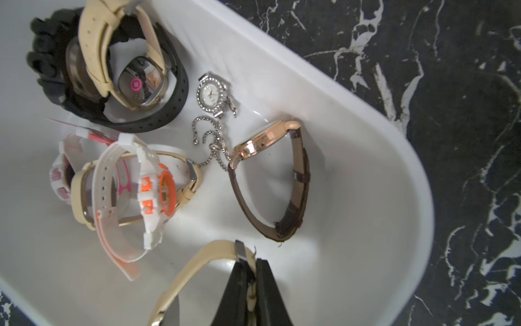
claw tip to the rose-gold watch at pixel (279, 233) distance:
0.037 m
the white storage box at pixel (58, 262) distance from fingertips:
0.123 m
